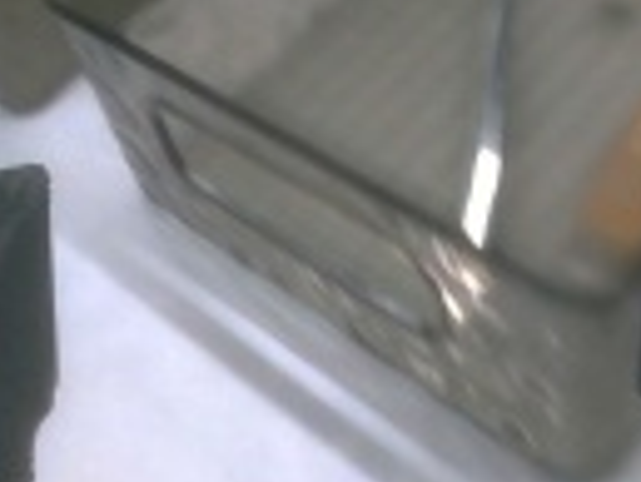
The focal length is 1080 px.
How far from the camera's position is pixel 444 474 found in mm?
245

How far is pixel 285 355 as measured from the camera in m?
0.269

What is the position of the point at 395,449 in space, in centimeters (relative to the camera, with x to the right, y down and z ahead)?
(1.6, 4.7, 25.0)

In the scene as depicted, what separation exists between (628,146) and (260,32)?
0.109 m

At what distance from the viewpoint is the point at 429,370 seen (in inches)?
9.63

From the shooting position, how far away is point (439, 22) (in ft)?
1.067

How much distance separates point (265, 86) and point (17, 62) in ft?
0.248

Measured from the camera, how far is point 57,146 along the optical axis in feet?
1.068

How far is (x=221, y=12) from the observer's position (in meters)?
0.300

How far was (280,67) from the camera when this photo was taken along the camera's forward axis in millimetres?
325

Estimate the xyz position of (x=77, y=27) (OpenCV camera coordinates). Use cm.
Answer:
(-5.5, -4.8, 23.9)

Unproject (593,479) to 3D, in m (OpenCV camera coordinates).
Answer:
(0.057, 0.050, 0.237)

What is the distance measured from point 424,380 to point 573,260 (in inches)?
1.96

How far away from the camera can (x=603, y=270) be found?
26.5 cm

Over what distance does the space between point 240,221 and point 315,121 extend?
62 mm

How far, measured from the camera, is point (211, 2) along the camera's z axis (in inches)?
11.62

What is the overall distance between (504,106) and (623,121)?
32 mm

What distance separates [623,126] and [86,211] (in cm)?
15.0
